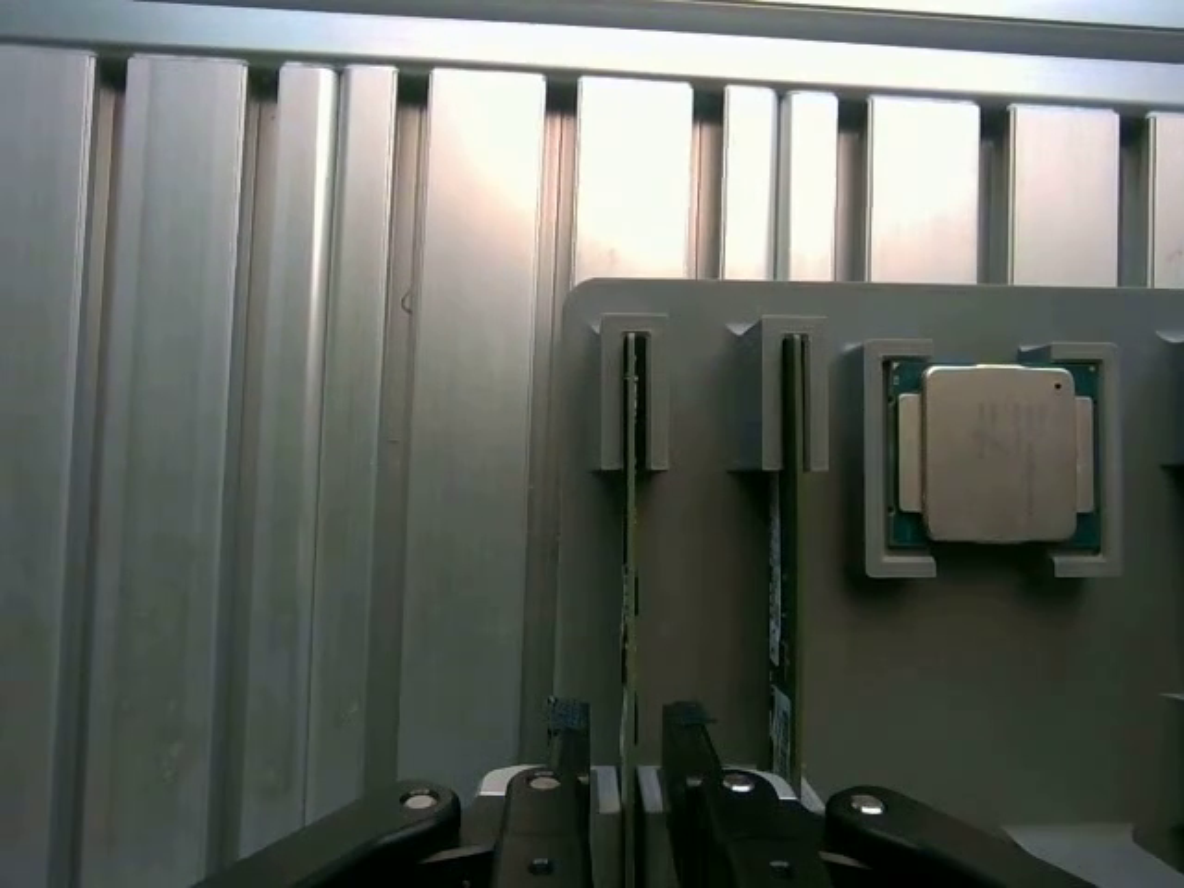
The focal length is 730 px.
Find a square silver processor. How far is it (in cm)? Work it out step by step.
Position in the image: (996, 424)
Edges: (999, 367), (999, 542)
Size in the image = 542 - 367 = 175 px
Actual size ≈ 4.2 cm
Depth = focal length · actual size / size in the image = 730 · 4.2 / 175 = 17.5 cm
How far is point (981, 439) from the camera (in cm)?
17.4
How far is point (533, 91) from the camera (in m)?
0.195
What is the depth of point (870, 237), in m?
0.197
